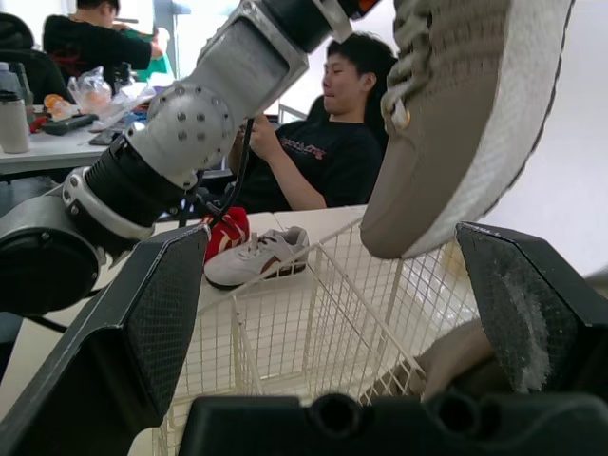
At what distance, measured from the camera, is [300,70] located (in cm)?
24.5

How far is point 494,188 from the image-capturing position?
18.4cm

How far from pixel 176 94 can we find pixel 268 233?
1.103 ft

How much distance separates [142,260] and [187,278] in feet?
0.05

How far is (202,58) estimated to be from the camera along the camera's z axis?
23.6 centimetres

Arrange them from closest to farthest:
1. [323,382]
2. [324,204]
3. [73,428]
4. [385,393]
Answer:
[73,428]
[385,393]
[323,382]
[324,204]

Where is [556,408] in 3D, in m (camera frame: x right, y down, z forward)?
(0.032, 0.023, 0.046)

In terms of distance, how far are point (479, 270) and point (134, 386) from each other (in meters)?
0.08

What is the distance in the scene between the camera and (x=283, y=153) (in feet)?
3.12

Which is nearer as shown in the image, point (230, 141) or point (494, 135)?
point (494, 135)

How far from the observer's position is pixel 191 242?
89 millimetres

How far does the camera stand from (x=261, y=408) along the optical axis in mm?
48

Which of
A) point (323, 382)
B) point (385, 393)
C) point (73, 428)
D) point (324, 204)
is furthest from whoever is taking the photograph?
point (324, 204)

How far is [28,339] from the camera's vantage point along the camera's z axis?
0.40 metres

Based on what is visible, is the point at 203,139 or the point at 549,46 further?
the point at 203,139

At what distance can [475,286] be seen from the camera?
9.4 centimetres

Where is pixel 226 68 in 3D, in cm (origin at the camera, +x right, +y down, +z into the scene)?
(-4.9, -10.0, 23.6)

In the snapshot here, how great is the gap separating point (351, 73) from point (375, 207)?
3.051 ft

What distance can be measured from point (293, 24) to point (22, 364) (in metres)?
0.41

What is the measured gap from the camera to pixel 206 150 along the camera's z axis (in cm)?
24.4

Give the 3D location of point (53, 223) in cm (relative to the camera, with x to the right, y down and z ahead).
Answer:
(-15.7, -0.1, 23.0)

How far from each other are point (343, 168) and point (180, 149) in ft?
2.55

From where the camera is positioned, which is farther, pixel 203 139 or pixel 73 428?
pixel 203 139
